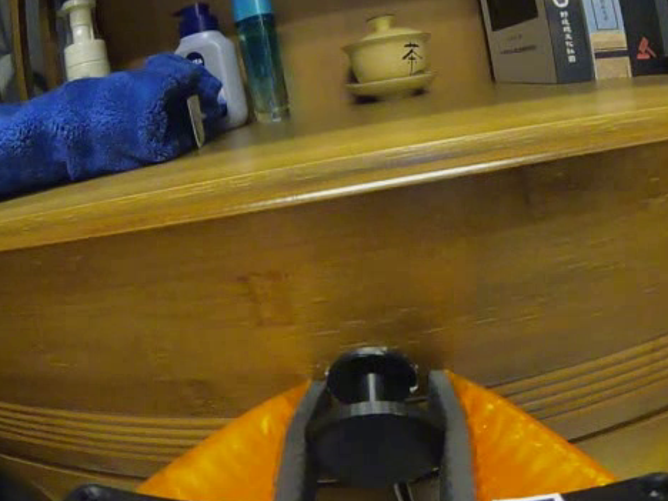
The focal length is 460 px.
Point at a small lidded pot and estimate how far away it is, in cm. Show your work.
Position in the image: (388, 53)
Endpoints: (346, 61), (429, 51)
Size in pixels = √((429 − 346)² + (61 − 51)²) = 84 px
Actual size ≈ 7.6 cm
Distance from the camera = focal length × actual size ÷ size in pixels = 460 × 7.6 ÷ 84 = 41.6 cm
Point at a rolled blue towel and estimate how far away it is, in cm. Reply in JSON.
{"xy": [79, 132], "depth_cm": 20.7}
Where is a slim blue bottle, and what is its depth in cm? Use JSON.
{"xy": [259, 50], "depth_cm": 40.3}
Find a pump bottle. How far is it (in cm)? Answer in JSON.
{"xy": [82, 40], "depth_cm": 38.4}
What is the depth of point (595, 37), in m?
0.302
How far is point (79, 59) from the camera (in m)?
0.383
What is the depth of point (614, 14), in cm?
29.6
